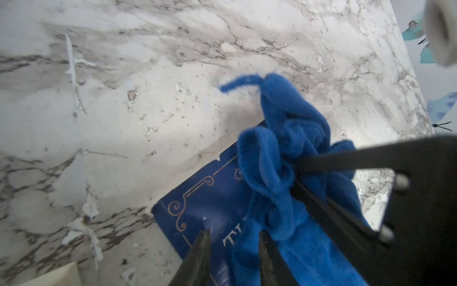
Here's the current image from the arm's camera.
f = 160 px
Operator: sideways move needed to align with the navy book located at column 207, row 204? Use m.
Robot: Left: 0.015 meters
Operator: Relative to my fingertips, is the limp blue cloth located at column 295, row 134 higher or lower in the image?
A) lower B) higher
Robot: B
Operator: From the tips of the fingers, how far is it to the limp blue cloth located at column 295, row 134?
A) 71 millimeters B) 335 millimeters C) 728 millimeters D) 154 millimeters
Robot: A
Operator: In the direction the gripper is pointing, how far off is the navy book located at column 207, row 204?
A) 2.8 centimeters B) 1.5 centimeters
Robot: B
